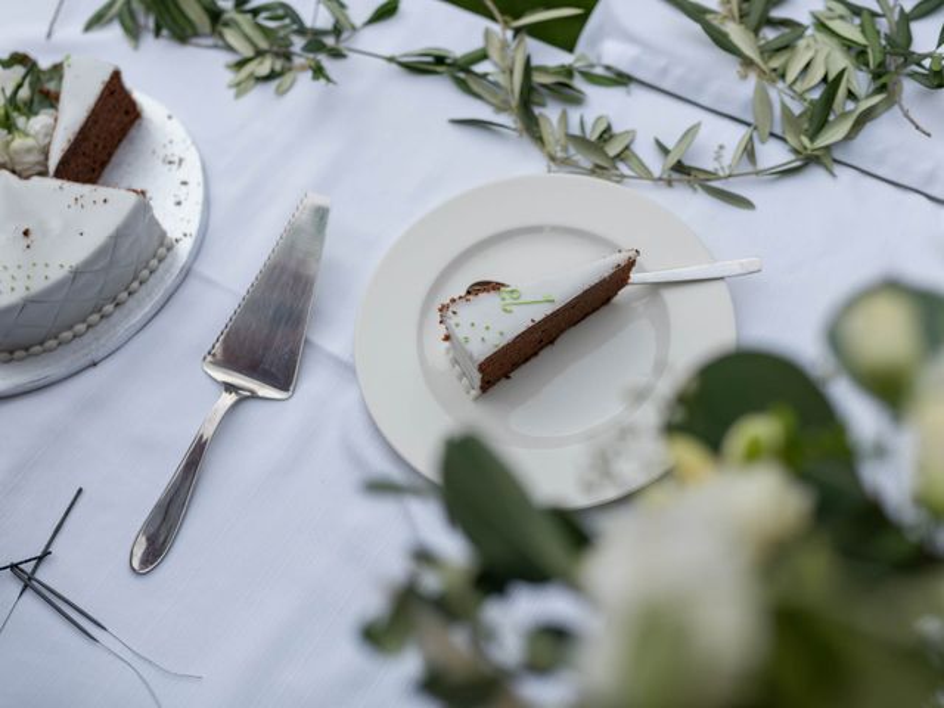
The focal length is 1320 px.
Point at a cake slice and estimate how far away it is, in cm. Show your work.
Pixel: (525, 317)
Edge pixels: (450, 353), (637, 255)
Apparent size = √((637 - 450)² + (353 - 255)²) = 211 px
Physical size ≈ 14.2 cm
Depth = focal length · physical size / apparent size = 1320 · 14.2 / 211 = 88.8 cm
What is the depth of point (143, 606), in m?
0.870
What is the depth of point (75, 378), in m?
0.946
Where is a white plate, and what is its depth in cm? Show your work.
Pixel: (564, 373)
Edge pixels: (357, 359), (732, 309)
Apparent size = √((732 - 357)² + (359 - 309)²) = 378 px
Physical size ≈ 25.8 cm
Depth = focal length · physical size / apparent size = 1320 · 25.8 / 378 = 90.1 cm
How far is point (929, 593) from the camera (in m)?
0.508
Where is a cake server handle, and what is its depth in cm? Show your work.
Pixel: (179, 491)
Edge pixels: (136, 571), (233, 387)
Apparent size = √((233 - 136)² + (571 - 387)²) = 208 px
Physical size ≈ 14.0 cm
Depth = focal length · physical size / apparent size = 1320 · 14.0 / 208 = 88.8 cm
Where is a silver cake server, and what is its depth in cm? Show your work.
Pixel: (247, 360)
Edge pixels: (140, 573), (326, 201)
Apparent size = √((326 - 140)² + (573 - 201)²) = 416 px
Physical size ≈ 29.3 cm
Depth = focal length · physical size / apparent size = 1320 · 29.3 / 416 = 93.0 cm
